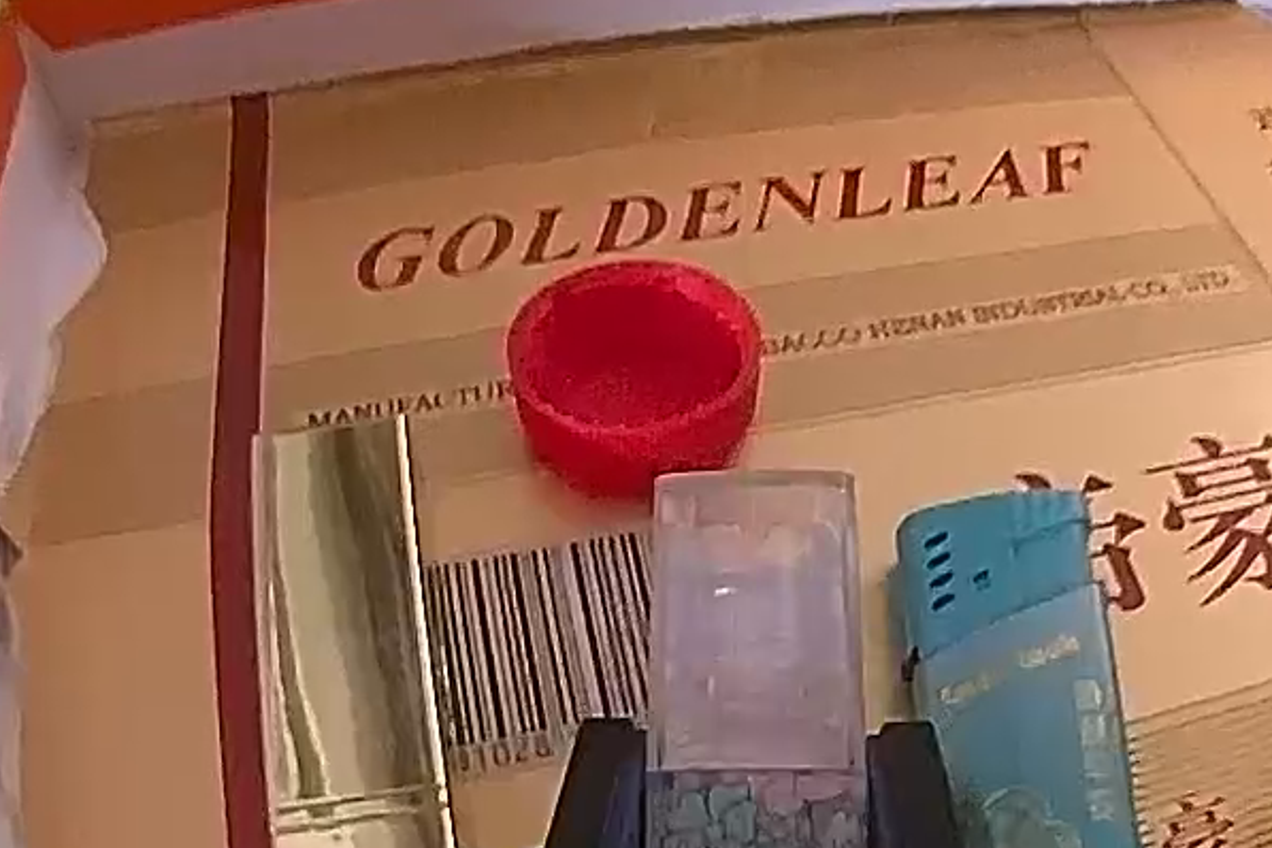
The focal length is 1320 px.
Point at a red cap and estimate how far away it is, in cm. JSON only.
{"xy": [631, 367], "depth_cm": 16.5}
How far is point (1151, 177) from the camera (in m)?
0.20
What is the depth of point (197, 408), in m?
0.17
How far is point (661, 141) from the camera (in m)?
0.20
